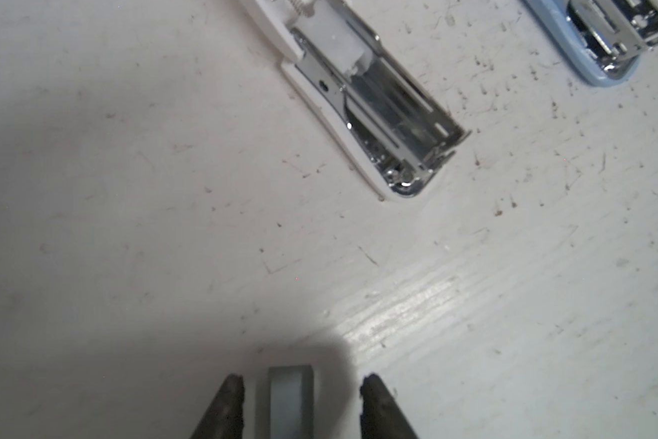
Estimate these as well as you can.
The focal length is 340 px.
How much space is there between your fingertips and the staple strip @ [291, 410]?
Distance is 6 mm.
